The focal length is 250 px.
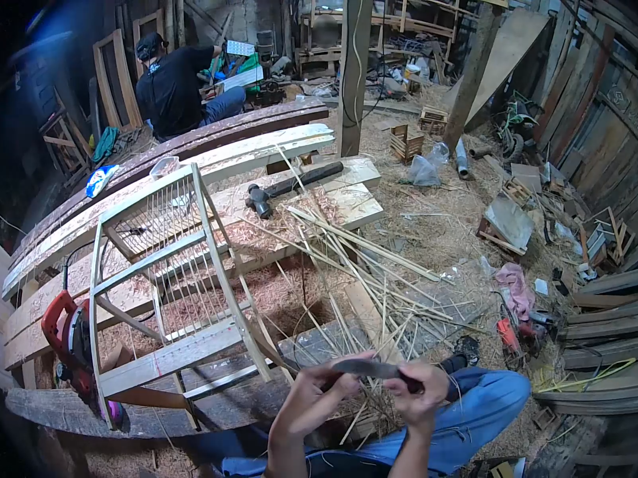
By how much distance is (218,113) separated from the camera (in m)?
1.41

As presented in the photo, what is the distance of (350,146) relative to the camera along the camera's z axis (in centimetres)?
127.6

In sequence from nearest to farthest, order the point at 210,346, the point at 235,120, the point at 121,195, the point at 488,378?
the point at 210,346, the point at 488,378, the point at 121,195, the point at 235,120

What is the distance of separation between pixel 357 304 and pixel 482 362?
85.3 centimetres

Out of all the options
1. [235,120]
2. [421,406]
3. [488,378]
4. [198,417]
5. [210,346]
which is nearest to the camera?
[210,346]

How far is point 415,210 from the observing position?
4.367ft

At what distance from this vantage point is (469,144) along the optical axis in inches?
75.38

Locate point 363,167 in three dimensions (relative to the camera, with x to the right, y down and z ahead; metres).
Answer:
(0.128, -0.211, 0.690)

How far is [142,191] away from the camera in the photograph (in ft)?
1.11

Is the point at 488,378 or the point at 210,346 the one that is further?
the point at 488,378

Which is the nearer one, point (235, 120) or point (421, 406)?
point (421, 406)

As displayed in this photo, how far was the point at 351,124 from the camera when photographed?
1.13m

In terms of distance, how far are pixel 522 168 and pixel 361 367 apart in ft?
7.76

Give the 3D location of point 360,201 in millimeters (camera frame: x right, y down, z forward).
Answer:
(104, -95, 612)

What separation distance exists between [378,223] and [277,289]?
0.63 metres

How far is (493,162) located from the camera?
173.6cm

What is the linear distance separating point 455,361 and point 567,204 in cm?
222.0

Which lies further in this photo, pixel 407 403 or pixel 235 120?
pixel 235 120

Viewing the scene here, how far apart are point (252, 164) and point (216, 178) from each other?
0.13 meters

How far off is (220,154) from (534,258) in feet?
6.02

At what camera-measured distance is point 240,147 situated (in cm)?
75.5

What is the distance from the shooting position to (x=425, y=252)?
3.744 feet

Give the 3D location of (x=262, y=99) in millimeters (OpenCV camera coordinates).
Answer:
(-577, -1362, 2076)
